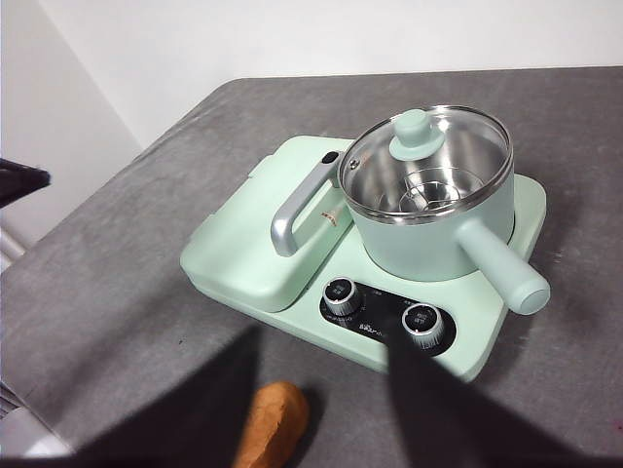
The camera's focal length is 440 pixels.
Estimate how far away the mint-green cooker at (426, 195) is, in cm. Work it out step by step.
Real size ≈ 17.3 cm
Opposite edges: (406, 278), (448, 106)
Size in the image = √((448 − 406)² + (278 − 106)²) = 177 px
Distance from the camera = focal length × real size / size in the image = 440 × 17.3 / 177 = 43.0 cm
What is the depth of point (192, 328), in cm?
55.3
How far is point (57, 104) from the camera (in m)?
1.372
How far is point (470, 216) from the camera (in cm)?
36.0
